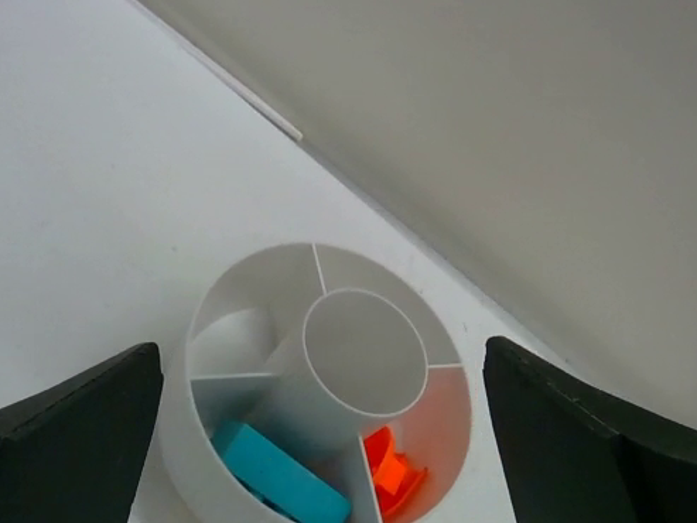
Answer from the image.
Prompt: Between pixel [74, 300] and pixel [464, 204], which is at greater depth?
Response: Pixel [464, 204]

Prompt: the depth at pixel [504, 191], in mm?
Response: Roughly 459 millimetres

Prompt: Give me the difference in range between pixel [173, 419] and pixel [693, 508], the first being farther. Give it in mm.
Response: Roughly 191 millimetres

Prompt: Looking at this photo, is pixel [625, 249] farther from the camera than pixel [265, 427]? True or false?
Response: True

